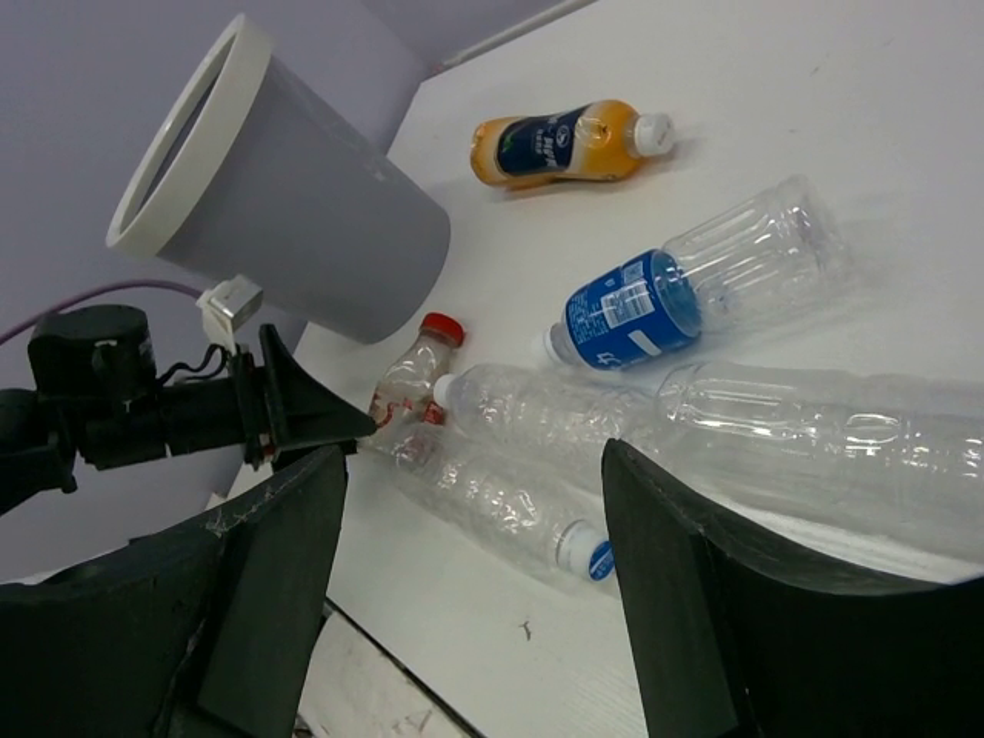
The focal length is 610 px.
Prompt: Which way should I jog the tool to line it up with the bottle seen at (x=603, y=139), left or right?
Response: Right

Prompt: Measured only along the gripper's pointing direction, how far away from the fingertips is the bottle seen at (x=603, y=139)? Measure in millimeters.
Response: About 371 mm

